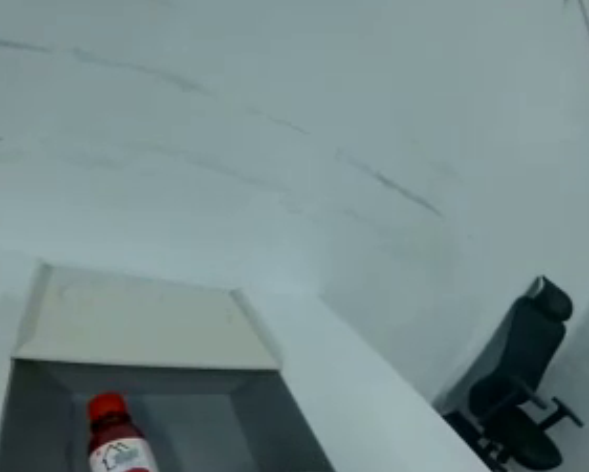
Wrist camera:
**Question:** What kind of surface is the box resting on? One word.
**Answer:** Table

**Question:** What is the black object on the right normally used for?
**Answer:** It is normally used for sitting on, such as at a desk.

**Question:** What distance separates the bottle @ (114,445) from the camera?
**Answer:** 14.7 centimeters

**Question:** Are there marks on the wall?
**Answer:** Yes, there are dark scuff marks on the wall.

